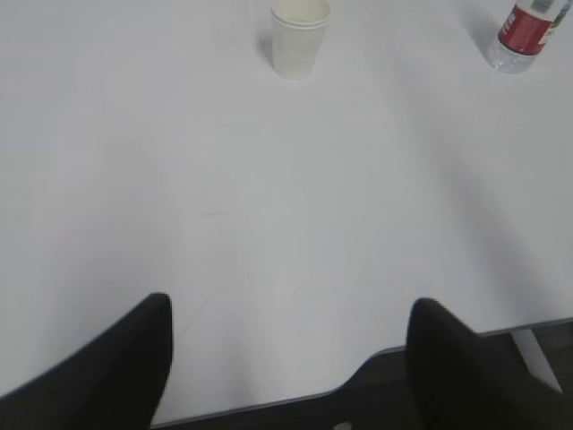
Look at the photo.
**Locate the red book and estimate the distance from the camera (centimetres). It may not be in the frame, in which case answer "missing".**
missing

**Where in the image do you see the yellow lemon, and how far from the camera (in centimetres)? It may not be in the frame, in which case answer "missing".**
missing

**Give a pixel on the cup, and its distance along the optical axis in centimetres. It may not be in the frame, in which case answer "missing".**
301,38, 47.2 cm

